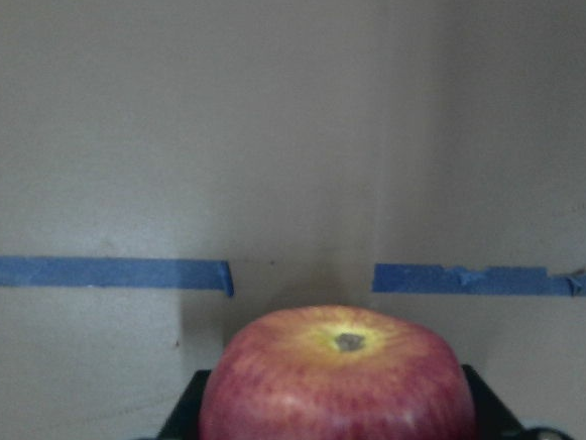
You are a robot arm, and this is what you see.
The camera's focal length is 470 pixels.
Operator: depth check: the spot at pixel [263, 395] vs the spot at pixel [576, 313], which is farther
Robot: the spot at pixel [576, 313]
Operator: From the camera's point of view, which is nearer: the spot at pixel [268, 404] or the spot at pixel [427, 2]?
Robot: the spot at pixel [268, 404]
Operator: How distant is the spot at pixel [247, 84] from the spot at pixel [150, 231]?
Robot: 57 mm
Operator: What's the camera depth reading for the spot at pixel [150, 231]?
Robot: 153 mm
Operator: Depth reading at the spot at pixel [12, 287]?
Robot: 155 mm
